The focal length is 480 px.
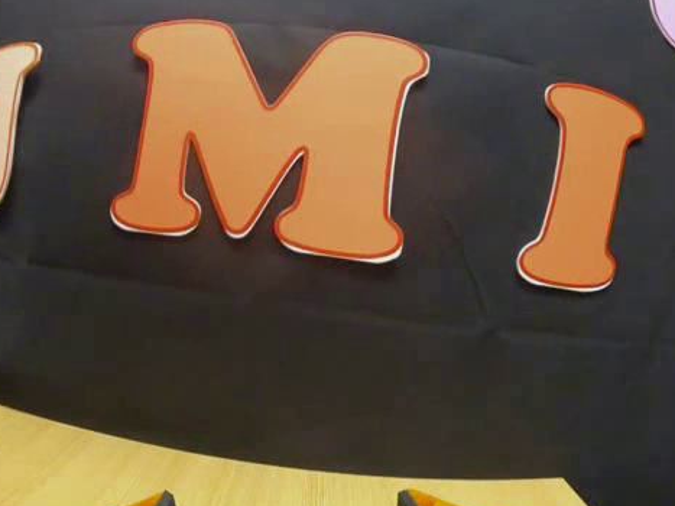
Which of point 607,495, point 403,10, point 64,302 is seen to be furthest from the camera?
point 607,495

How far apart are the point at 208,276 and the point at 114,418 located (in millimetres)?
317

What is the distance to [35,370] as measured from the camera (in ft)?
1.966

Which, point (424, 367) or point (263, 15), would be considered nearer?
point (263, 15)

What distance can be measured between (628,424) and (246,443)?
0.631 metres

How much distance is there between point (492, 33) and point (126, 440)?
34.03 inches

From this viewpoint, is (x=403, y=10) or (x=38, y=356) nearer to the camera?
(x=403, y=10)

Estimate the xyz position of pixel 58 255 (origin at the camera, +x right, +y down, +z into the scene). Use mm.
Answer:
(-382, -4, 562)

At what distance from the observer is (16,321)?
1.904 feet

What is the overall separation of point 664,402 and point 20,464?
1032 mm

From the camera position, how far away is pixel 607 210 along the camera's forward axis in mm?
557

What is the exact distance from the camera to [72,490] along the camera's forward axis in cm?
47.9

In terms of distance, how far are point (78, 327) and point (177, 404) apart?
19.3cm

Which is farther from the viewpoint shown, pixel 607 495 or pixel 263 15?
pixel 607 495

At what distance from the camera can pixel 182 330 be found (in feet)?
1.930

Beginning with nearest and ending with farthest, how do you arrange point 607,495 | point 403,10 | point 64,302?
point 403,10, point 64,302, point 607,495

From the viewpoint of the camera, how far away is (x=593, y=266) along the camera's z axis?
0.571 meters

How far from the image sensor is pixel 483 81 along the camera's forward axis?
533 mm

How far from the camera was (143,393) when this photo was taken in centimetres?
61.1

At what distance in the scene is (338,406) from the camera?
2.019ft

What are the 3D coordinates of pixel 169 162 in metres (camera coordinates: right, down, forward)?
(-0.204, -0.131, 0.543)

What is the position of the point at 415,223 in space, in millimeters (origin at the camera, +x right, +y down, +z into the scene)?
(95, -42, 560)

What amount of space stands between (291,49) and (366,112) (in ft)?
0.428
